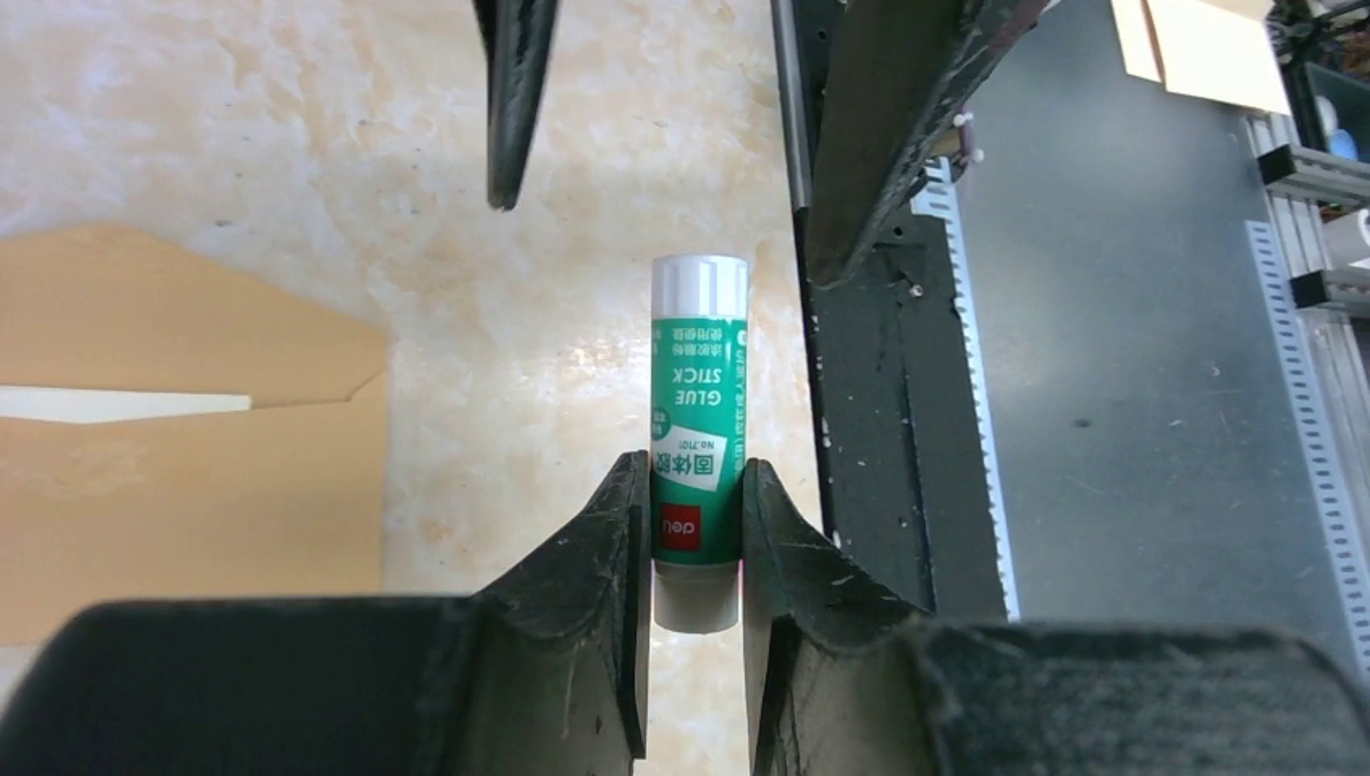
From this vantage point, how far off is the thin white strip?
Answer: Approx. 28.4 cm
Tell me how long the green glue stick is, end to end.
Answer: Approx. 7.3 cm
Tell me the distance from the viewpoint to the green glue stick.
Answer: Approx. 13.3 cm
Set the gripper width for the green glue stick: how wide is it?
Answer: Approx. 1.9 cm
